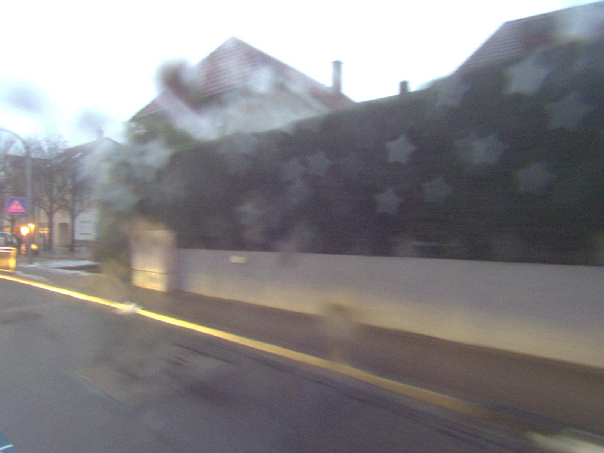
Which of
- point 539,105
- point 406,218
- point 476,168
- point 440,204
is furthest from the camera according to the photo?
point 406,218

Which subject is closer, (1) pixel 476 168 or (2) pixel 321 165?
(1) pixel 476 168

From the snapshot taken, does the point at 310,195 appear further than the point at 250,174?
No

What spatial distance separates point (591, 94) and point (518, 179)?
0.92 metres

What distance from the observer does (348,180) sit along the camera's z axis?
5.55m

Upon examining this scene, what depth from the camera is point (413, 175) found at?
194 inches

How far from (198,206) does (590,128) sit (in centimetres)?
637

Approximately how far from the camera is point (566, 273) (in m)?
3.98

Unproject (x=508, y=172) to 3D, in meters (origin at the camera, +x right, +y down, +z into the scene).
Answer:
(2.19, -0.56, 4.21)

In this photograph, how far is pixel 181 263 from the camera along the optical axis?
8.60m

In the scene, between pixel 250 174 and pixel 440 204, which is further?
pixel 250 174

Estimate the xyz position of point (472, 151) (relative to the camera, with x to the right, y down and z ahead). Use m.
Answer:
(1.90, -0.82, 4.41)

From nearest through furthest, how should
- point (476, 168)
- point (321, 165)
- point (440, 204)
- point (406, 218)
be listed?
point (476, 168)
point (440, 204)
point (406, 218)
point (321, 165)

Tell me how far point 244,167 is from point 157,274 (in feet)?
11.7

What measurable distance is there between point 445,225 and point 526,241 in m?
0.84

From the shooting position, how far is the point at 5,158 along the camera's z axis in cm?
2061

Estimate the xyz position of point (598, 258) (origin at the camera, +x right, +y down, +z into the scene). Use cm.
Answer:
(282, 29, 386)

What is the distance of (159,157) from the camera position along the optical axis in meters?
8.71

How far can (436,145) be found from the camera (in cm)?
469

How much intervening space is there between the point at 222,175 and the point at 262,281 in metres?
2.10

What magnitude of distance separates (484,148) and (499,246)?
3.51 ft

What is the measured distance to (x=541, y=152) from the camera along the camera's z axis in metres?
3.96

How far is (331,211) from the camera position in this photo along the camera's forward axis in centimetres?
584
